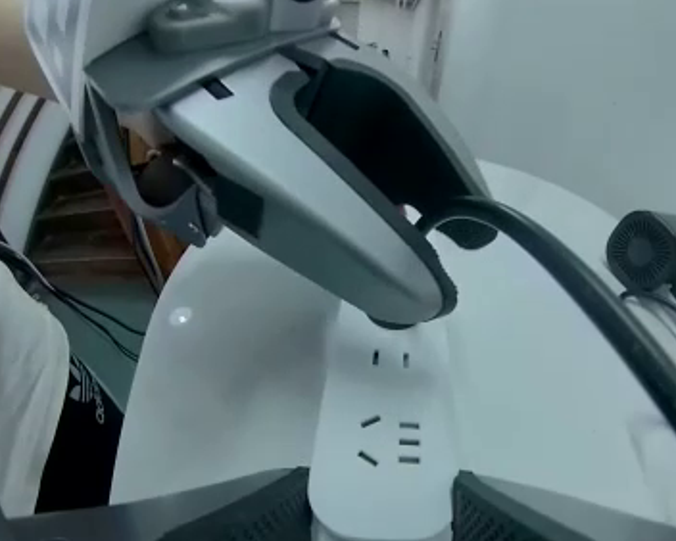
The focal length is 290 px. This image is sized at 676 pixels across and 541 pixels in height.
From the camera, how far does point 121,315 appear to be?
1321 millimetres

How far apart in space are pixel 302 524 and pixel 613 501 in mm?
148

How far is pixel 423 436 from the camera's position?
0.277ft

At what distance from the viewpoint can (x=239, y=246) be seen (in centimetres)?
24.1

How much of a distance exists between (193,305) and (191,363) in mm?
48

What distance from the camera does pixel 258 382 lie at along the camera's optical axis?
0.473 ft

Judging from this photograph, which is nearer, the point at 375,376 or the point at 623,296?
the point at 375,376

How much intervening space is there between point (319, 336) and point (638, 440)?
0.656 ft

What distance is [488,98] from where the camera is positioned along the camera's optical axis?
1.15 m

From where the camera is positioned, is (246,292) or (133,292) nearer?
(246,292)

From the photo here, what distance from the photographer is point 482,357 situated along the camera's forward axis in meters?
0.15

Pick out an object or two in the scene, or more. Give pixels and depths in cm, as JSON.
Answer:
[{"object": "power strip", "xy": [383, 463], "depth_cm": 8.1}]

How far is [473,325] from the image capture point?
0.16m

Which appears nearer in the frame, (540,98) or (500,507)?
(500,507)

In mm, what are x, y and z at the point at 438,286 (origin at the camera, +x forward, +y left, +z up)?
(83, -30, -4)

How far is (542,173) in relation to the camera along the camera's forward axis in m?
0.70

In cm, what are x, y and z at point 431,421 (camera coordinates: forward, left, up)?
(8.8, -3.2, -5.2)

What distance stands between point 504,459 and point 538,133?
3.169 feet
